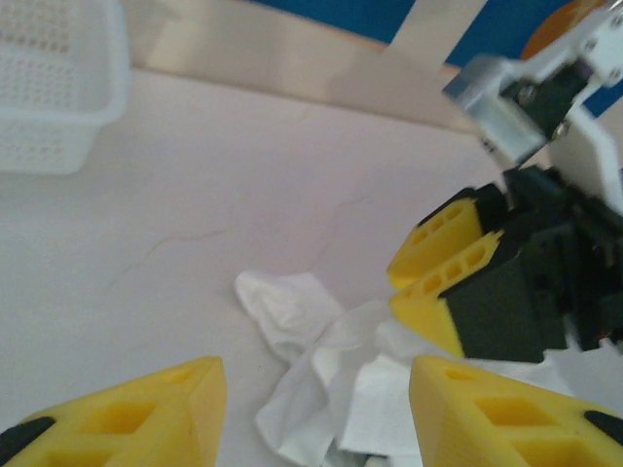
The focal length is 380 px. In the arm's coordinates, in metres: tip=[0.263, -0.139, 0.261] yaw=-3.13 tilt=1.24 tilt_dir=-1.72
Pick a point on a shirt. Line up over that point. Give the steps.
Shirt: at (292, 313)
Spot straight below the gripper: below the picture
Offset right in the picture ≈ 0.071 m
Offset up in the picture ≈ 0.151 m
Picture right, in the arm's axes = (cos(yaw), sin(yaw)) = (cos(-3.13), sin(-3.13)) = (-1.000, -0.012)
Picture up, in the arm's axes = (-sin(yaw), cos(yaw)) = (0.012, -1.000)
Move = offset right × picture right + offset up × picture up = 0.071 × (-1.000, -0.012) + 0.151 × (0.012, -1.000) = (-0.069, -0.152) m
Goal = tip + move = (0.263, -0.139) + (-0.069, -0.152) = (0.194, -0.291) m
Length of the move = √((-0.069)² + (-0.152)²) = 0.167 m
Lined up to begin with (within 0.02 m)? 0.167 ≥ 0.02, so no
